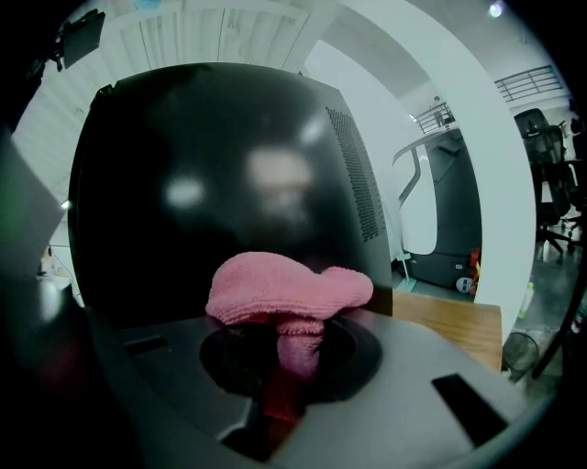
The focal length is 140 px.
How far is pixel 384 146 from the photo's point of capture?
1.245m

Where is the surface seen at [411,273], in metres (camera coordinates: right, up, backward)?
(0.971, -0.343, -0.889)

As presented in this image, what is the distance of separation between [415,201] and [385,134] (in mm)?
1115

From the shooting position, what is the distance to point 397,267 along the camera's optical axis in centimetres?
109.2

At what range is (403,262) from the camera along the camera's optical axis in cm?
93.9

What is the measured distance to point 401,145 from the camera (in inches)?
56.14

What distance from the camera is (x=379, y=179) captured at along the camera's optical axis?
1.108 meters

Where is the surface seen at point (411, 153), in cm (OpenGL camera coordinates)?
(85.2, 55.3, -72.1)

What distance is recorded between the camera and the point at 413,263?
0.866 meters

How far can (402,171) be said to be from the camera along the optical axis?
0.859m

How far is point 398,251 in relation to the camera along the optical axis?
0.987 metres
